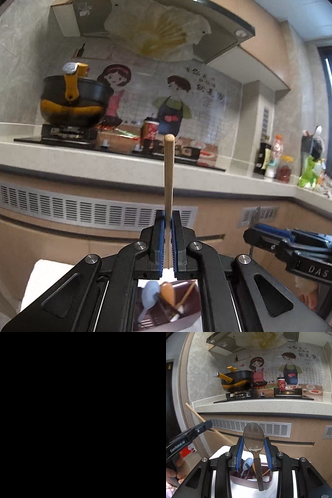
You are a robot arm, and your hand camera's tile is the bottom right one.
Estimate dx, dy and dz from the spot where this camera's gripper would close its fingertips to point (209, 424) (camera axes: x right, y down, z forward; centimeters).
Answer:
(-10.0, -2.2, 3.7)

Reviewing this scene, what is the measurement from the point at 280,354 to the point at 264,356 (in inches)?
7.21

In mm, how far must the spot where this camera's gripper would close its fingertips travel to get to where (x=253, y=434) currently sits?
12

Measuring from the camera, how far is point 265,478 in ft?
0.794

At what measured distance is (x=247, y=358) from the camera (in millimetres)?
828

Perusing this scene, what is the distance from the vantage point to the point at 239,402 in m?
0.382

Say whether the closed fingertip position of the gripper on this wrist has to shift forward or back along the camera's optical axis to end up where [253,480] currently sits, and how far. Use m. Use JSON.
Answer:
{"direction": "forward", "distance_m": 0.090}

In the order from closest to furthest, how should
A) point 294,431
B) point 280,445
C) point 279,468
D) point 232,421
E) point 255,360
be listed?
point 279,468 → point 294,431 → point 280,445 → point 232,421 → point 255,360

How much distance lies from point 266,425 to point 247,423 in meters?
0.103

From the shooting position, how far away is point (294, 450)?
352 millimetres

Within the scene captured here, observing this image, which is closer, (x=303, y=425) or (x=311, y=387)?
(x=303, y=425)

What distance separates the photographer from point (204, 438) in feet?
2.403

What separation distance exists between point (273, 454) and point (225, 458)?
5.2cm

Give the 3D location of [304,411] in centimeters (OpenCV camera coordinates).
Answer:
(22.3, -1.8, 25.8)

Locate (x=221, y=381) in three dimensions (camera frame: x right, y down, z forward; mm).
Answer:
(-247, -300, 629)

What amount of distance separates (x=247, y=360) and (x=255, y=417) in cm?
85.2

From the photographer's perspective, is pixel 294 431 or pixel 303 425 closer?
pixel 303 425

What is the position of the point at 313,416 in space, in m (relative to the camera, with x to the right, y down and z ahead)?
(0.289, 0.004, 0.264)

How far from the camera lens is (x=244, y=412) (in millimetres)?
418

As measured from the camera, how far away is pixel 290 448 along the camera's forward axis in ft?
1.181

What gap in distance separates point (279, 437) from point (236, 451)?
0.340 m

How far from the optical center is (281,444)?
38.2 cm

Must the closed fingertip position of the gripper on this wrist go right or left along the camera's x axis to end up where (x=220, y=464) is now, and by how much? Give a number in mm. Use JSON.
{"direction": "left", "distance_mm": 37}

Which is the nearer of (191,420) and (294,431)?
(294,431)

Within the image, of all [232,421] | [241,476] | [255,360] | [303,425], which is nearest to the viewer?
[241,476]

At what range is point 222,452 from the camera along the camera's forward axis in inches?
19.21

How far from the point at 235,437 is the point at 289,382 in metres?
0.764
